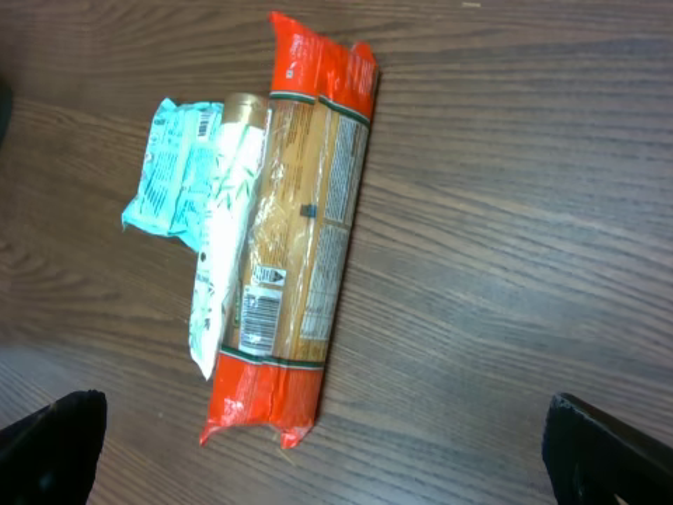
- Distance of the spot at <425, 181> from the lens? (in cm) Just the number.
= 33
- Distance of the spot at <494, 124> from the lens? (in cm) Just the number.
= 32
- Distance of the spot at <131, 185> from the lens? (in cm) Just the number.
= 44
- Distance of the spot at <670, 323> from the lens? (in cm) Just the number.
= 27
